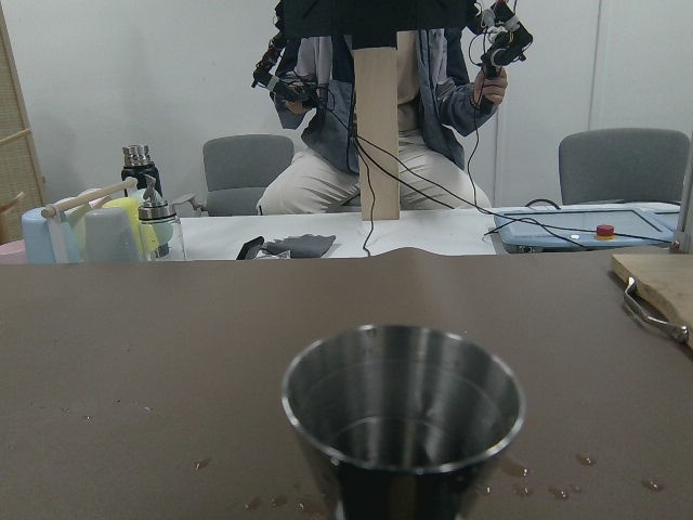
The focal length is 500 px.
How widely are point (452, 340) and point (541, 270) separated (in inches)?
15.14

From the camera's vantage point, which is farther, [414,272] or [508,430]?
[414,272]

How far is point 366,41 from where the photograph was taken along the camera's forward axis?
3.715 feet

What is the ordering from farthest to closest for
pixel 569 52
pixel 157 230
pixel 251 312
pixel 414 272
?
pixel 569 52, pixel 157 230, pixel 414 272, pixel 251 312

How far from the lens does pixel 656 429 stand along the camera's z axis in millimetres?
304

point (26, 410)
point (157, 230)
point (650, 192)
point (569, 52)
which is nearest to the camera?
point (26, 410)

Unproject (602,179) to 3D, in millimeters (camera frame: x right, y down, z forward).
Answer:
(899, -294, 1770)

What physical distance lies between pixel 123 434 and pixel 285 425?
106 mm

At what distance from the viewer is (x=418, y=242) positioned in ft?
3.460

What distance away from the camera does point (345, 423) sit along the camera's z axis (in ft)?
0.762

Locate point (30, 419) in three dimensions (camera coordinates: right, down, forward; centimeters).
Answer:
(-22.1, 11.0, 35.1)

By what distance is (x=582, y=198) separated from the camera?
1.789 m

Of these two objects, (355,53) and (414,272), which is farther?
(355,53)

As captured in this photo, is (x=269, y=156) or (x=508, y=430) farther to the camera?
(x=269, y=156)

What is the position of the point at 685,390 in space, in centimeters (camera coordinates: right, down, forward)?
(22.9, 8.6, 33.9)

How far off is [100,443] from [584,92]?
2603mm

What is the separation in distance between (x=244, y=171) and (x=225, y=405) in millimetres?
2167

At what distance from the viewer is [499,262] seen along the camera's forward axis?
601 mm

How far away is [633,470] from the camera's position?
27.3 centimetres

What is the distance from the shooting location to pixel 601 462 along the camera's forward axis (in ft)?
0.924

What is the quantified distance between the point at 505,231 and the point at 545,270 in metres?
0.437

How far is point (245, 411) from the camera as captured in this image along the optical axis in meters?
0.347
